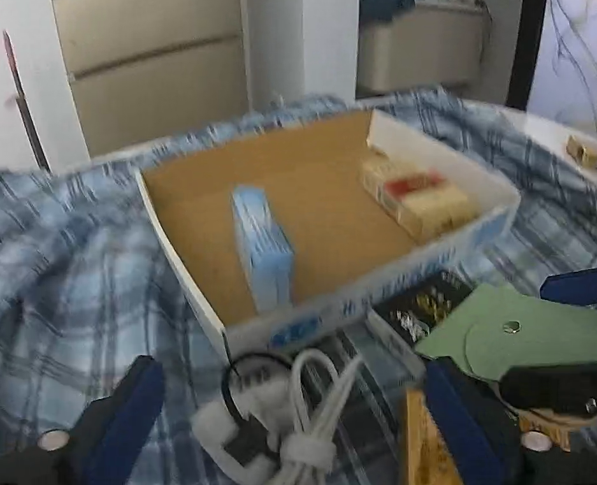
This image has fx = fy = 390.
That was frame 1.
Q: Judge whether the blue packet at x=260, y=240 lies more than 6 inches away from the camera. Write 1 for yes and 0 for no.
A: 1
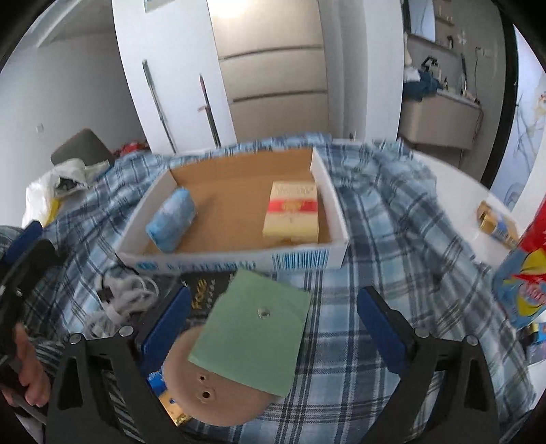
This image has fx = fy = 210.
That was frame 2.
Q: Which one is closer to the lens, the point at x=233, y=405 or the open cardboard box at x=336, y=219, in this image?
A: The point at x=233, y=405
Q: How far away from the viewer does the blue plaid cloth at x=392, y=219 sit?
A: About 8.6 inches
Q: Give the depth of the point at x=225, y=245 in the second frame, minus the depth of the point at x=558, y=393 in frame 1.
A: 5.0 inches
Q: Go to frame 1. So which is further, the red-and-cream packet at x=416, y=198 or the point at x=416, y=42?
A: The point at x=416, y=42
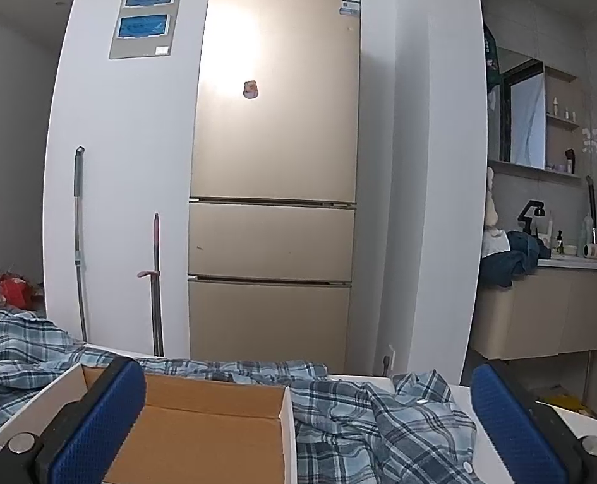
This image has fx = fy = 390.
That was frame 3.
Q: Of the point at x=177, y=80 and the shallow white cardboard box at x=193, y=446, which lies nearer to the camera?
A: The shallow white cardboard box at x=193, y=446
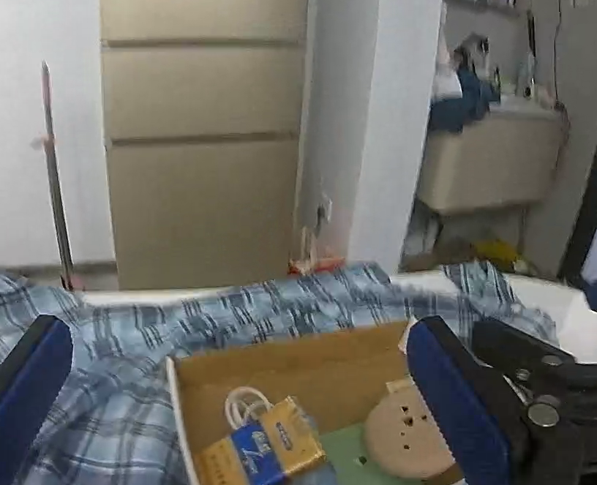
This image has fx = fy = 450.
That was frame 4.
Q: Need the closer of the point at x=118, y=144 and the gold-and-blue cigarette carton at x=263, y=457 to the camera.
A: The gold-and-blue cigarette carton at x=263, y=457
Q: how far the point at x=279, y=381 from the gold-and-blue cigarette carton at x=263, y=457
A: About 5.0 inches
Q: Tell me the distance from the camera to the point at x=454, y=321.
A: About 19.0 inches
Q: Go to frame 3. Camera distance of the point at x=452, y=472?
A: About 9.7 inches
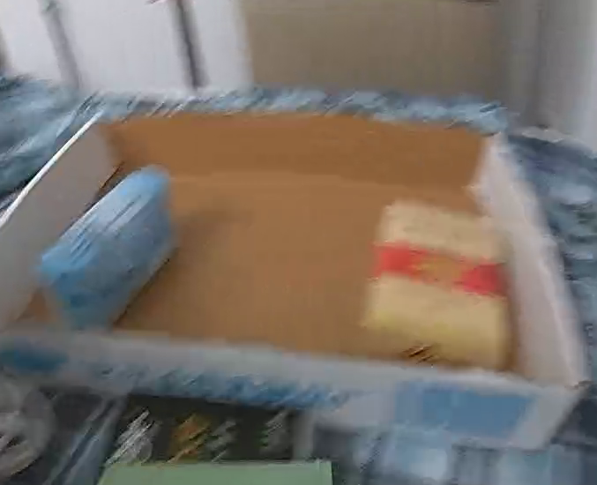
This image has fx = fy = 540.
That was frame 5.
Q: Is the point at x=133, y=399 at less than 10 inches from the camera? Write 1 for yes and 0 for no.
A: 1
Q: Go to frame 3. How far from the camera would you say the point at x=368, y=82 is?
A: About 66.2 inches
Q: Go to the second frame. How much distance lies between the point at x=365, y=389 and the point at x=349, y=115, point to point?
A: About 63.2 inches
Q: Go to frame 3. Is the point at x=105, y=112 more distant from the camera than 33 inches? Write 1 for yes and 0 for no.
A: 1
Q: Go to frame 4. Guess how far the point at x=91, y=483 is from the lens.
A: About 10.9 inches
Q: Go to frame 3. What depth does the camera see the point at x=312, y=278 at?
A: About 48.5 inches
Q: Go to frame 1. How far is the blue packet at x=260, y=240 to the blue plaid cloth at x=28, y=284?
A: About 6.7 inches
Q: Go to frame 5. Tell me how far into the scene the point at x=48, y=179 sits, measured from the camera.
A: About 10.6 inches
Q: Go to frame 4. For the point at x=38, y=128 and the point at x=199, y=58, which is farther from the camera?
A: The point at x=38, y=128
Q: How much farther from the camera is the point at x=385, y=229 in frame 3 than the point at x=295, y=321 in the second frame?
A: 62.8 inches
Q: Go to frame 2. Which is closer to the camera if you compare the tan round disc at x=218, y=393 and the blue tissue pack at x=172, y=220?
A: The tan round disc
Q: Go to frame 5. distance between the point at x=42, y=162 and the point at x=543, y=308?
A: About 12.6 inches
